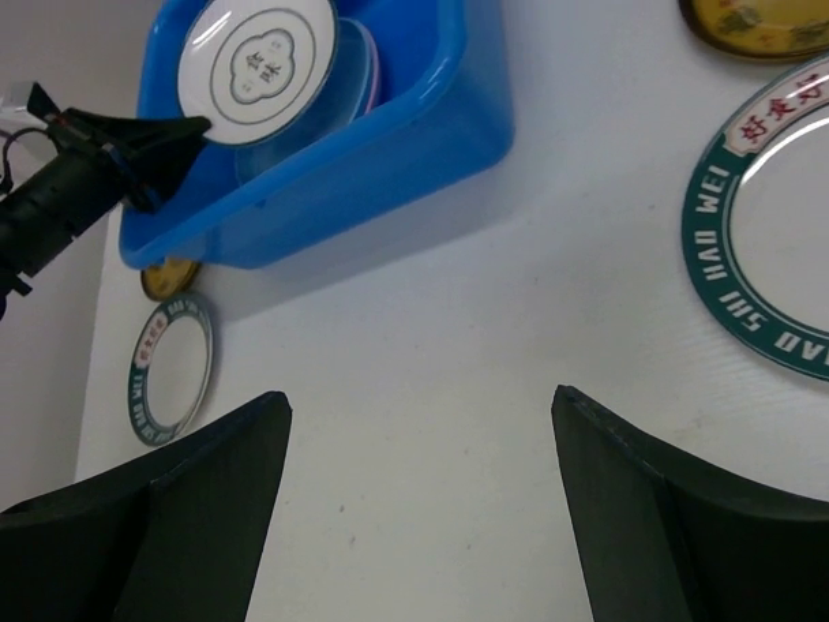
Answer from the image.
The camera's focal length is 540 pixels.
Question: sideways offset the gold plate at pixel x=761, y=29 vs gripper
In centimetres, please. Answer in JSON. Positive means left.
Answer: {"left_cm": -19.4}

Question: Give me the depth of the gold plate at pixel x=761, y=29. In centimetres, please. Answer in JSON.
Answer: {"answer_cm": 31.0}

